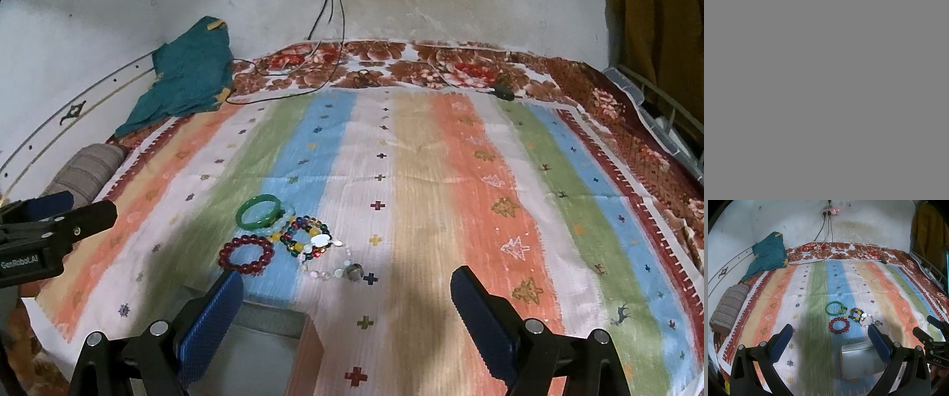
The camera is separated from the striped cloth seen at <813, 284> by 0.484 m.
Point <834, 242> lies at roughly 0.873 m from the camera.
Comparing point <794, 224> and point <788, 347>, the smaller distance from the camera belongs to point <788, 347>.
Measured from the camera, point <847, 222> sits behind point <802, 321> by 0.391 m.
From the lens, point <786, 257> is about 0.739 m away.
